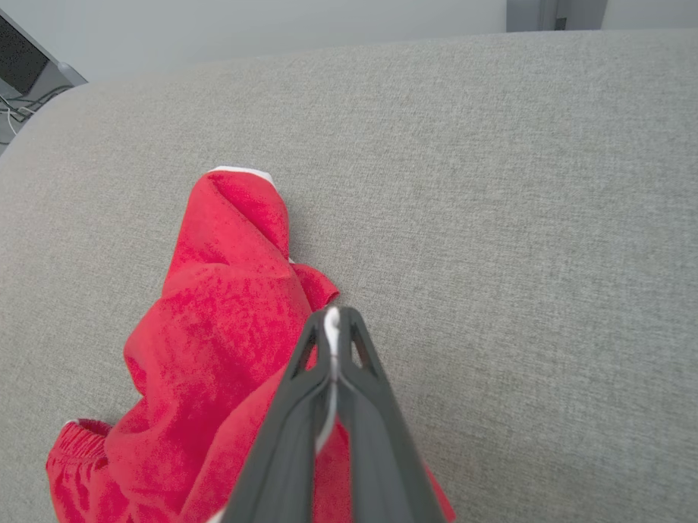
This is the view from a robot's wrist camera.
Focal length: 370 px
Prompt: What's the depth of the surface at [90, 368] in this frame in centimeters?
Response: 23.2 cm

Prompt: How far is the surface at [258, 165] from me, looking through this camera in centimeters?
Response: 26.5 cm

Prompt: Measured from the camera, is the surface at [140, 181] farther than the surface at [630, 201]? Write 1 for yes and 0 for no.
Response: 1

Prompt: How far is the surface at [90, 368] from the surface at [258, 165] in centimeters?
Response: 17.7 cm

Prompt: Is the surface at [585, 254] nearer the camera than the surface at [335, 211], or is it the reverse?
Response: the surface at [585, 254]

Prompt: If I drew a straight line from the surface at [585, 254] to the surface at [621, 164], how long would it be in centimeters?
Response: 5.4 cm

